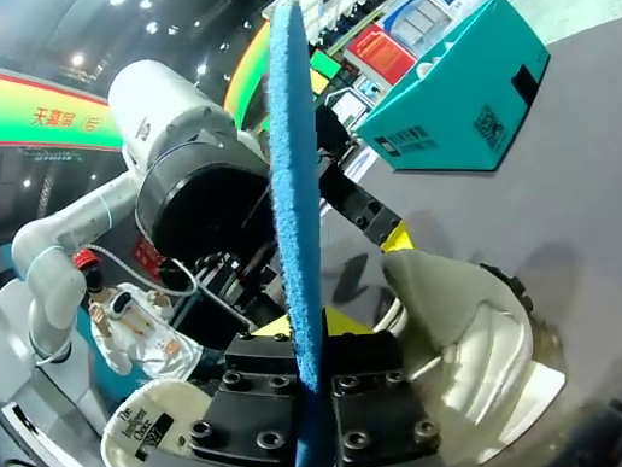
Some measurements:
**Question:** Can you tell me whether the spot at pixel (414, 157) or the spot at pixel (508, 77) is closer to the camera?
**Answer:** spot at pixel (508, 77)

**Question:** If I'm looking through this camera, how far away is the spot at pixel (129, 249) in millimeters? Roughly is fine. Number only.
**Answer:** 5106

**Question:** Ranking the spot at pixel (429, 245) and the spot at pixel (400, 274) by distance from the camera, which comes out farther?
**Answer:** spot at pixel (429, 245)

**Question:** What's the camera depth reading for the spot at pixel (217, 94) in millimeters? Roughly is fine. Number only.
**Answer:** 5838

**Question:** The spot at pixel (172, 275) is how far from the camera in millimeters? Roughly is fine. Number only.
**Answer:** 1953

